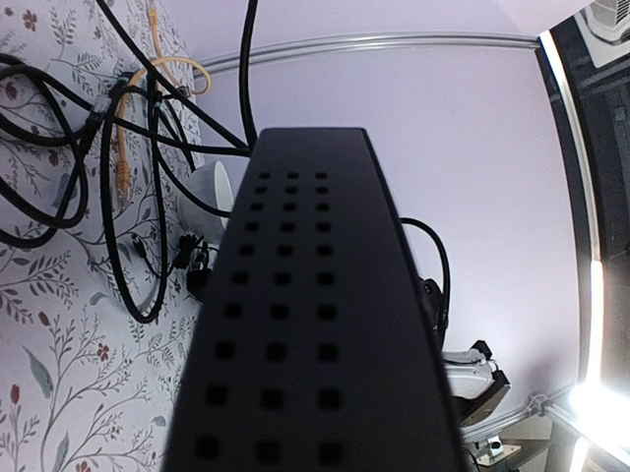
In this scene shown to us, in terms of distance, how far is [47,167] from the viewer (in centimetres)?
16.7

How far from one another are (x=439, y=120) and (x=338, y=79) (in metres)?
0.256

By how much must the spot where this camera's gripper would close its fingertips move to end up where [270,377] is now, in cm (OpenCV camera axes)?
(-0.5, -3.6, -6.0)

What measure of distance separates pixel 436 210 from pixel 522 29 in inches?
22.24

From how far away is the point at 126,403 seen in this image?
20.2cm

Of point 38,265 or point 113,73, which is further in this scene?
point 113,73

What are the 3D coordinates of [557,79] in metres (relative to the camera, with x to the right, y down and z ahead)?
(1.562, -0.968, 1.586)

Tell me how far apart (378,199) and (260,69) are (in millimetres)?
747

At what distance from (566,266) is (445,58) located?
66.0 centimetres

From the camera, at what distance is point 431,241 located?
2.382 feet

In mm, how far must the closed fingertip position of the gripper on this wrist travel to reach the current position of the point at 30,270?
167

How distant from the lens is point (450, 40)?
0.705 meters

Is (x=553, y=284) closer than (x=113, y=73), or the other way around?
(x=113, y=73)

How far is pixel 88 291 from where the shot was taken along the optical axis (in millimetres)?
195

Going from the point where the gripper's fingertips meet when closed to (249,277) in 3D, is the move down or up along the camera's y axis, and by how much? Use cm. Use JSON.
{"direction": "up", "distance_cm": 4.5}

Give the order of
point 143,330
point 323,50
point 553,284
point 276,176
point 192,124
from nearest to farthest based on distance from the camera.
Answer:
point 276,176 < point 143,330 < point 192,124 < point 323,50 < point 553,284

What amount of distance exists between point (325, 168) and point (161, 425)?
0.288m

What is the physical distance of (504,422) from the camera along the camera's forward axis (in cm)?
72.9

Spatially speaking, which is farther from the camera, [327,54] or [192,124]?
[327,54]

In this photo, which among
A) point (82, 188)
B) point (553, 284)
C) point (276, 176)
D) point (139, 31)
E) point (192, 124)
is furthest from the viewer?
point (553, 284)

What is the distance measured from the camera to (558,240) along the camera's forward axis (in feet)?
2.474

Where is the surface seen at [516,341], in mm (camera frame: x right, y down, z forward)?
(544, 295, 748)

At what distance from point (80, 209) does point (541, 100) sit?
3.399 feet

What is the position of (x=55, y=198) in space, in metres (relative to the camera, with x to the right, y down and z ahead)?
(-0.167, -0.022, 0.174)

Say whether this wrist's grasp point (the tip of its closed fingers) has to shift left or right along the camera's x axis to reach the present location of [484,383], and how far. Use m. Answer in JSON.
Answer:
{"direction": "right", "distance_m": 0.231}

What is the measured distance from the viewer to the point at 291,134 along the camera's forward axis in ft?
0.260

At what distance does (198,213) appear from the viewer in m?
0.410
